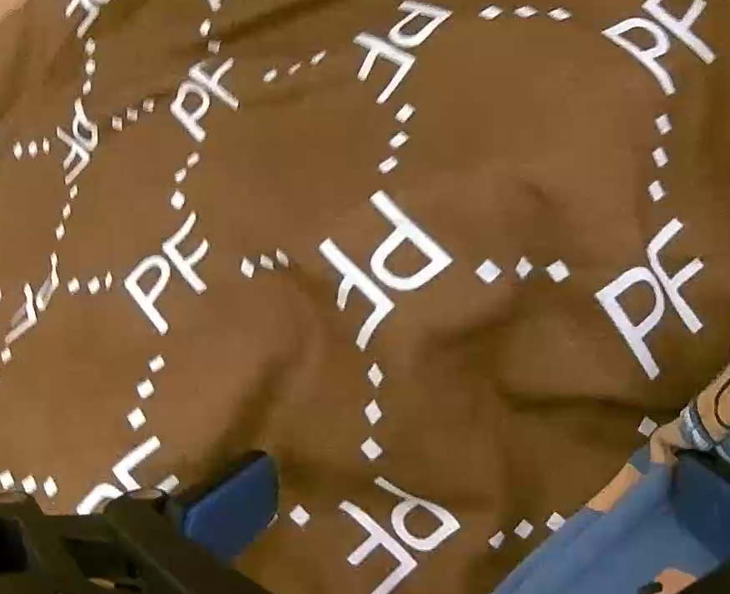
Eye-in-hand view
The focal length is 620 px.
Is the spot at pixel <267, 434> less than 8 cm away from where the picture was taken? (Y/N) -> N
Going by depth from the camera, is the spot at pixel <515, 260> the nearer one relative to the spot at pixel <244, 383>? (Y/N) -> Y
Of the two, the spot at pixel <374, 438> and the spot at pixel <2, 28>, which is closest to the camera? -> the spot at pixel <374, 438>
what is distance of the spot at pixel <720, 59> to the camera -> 13 cm
What's the z-distance of the spot at pixel <141, 72> from the camera? -> 22 cm
